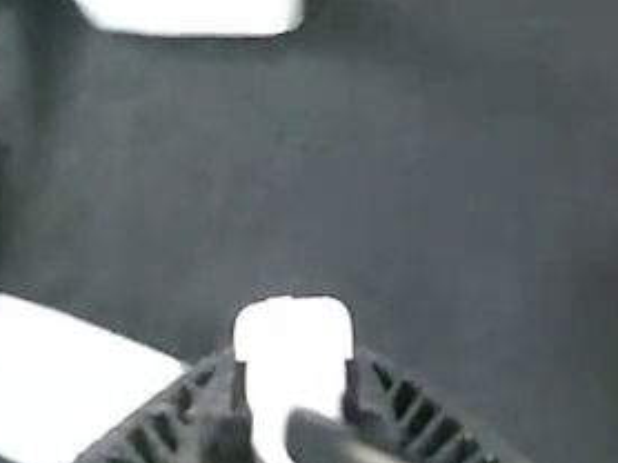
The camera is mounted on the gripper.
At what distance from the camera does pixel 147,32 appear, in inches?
9.7
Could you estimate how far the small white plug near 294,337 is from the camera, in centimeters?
13.0
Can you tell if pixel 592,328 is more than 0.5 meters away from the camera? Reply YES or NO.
NO.
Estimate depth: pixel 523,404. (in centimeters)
21.0
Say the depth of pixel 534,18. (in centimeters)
23.6
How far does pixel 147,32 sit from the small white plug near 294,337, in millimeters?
138
